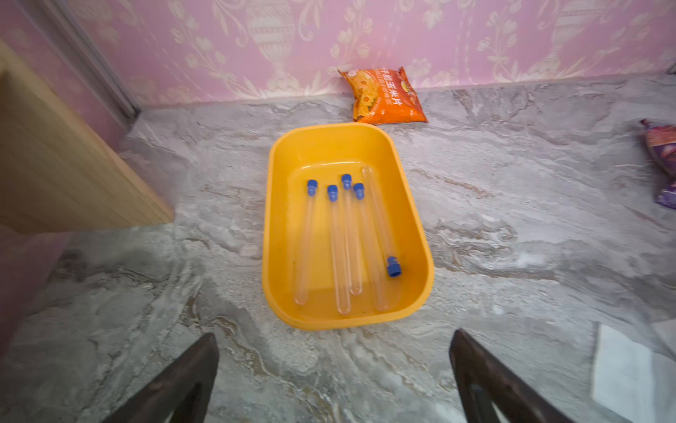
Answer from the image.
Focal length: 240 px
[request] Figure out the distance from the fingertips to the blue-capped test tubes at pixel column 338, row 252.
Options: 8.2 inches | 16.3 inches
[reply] 8.2 inches
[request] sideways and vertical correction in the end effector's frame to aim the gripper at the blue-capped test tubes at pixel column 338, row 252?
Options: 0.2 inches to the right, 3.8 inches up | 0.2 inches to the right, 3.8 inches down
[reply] 0.2 inches to the right, 3.8 inches down
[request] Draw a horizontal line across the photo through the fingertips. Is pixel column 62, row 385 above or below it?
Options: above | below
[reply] below
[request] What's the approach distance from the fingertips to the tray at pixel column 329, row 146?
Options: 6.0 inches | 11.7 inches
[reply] 11.7 inches
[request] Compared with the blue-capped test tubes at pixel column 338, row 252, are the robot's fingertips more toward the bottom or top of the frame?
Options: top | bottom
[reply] bottom
